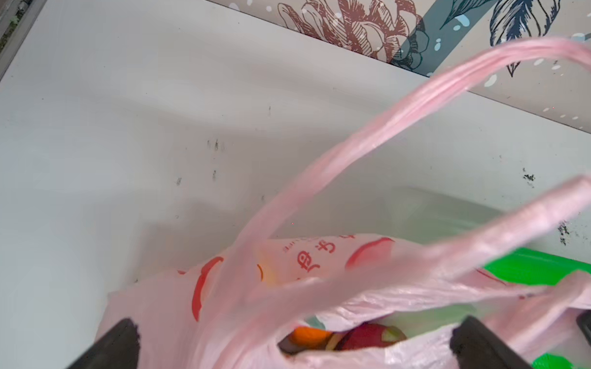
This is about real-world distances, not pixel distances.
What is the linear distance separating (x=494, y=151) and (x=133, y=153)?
57.2cm

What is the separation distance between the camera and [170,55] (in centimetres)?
42.0

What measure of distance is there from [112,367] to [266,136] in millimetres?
361

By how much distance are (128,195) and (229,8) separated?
0.314 m

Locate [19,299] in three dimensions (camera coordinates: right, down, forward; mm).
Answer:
(-244, 94, 302)

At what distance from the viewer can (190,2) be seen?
0.455m

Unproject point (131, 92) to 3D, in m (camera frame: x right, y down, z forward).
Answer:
(-0.198, -0.106, 0.388)

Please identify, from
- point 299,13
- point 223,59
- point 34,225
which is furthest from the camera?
point 299,13

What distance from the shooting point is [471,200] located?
0.520 meters

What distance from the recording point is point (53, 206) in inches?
12.97

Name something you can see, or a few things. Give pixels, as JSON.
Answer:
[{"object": "orange citrus", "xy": [308, 336]}]

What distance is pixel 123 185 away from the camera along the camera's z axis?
356 mm

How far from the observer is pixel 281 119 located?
447 mm

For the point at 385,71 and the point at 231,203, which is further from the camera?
the point at 385,71

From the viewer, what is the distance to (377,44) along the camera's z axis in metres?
0.544

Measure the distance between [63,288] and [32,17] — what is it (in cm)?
30.9

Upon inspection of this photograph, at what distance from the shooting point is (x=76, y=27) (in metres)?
0.388

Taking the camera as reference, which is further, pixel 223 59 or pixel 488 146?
pixel 488 146
